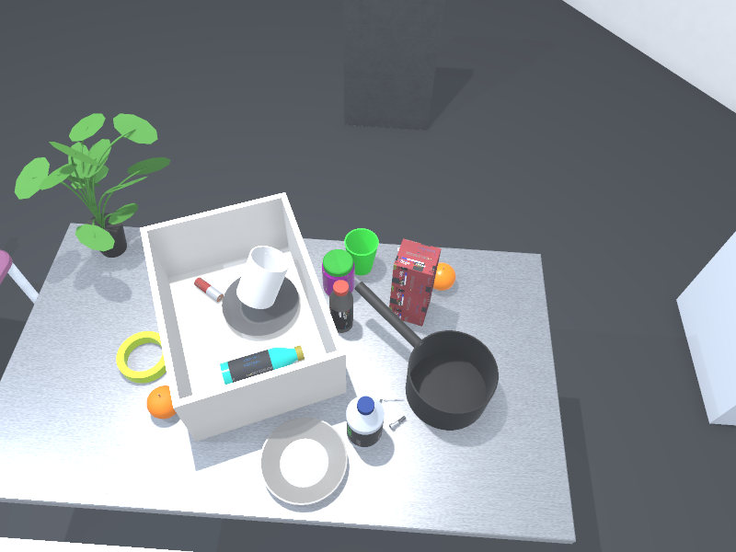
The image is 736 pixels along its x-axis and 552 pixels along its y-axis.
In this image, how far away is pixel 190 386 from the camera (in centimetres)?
117.5

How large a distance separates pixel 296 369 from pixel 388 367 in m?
0.255

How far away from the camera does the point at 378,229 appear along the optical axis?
7.770 feet

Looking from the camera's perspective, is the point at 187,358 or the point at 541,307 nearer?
the point at 187,358

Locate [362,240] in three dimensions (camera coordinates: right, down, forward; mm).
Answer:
(-13, -79, 1321)

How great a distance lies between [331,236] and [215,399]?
139.0cm

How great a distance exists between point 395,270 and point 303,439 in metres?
0.364

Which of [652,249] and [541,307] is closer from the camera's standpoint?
[541,307]

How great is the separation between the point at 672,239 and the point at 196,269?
1925mm

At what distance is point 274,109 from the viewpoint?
274.8 centimetres

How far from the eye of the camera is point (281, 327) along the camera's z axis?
123.5 cm

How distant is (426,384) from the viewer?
119.0 centimetres

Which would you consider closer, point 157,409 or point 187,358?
point 157,409

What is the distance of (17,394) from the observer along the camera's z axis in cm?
116.1

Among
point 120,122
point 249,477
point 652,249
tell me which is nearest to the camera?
point 249,477

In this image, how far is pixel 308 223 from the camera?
2.378m

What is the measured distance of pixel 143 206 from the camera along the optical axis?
240.5 centimetres

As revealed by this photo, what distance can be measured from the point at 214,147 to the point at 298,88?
53.1cm

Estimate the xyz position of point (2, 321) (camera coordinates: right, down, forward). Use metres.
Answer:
(-1.295, 0.161, 2.095)

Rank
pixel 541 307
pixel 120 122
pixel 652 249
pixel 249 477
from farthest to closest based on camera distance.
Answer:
pixel 652 249 > pixel 541 307 > pixel 120 122 > pixel 249 477

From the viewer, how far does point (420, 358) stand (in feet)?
3.959

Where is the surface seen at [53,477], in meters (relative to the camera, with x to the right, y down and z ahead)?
(-0.570, 0.366, 1.074)

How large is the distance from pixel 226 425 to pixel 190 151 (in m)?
1.768
